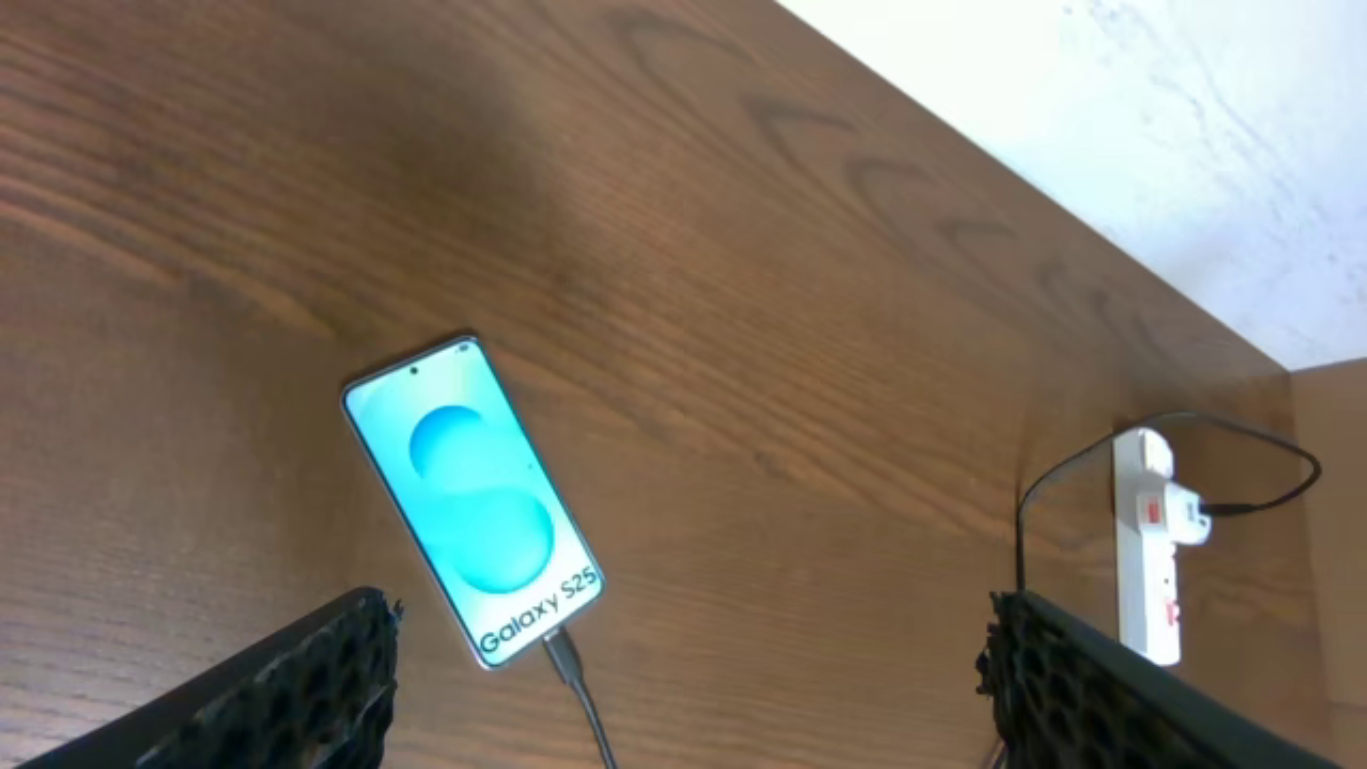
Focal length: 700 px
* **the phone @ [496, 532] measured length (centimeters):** 14.6
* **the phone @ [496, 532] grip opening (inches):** 2.6
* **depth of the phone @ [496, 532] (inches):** 12.9
